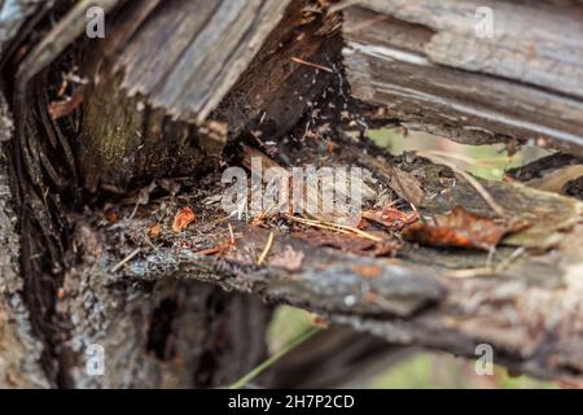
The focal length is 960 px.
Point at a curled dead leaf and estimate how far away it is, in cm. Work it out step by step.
Location: (460, 231)
Endpoints: (403, 232), (525, 225)
Span in the image = sqrt((525 - 403)^2 + (232 - 225)^2) = 122 px
Real span: about 4.5 cm
Distance from the camera = focal length * real span / span in the image = 960 * 4.5 / 122 = 35.4 cm
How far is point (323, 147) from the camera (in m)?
0.430
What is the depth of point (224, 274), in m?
0.379
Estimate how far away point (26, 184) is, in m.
0.394
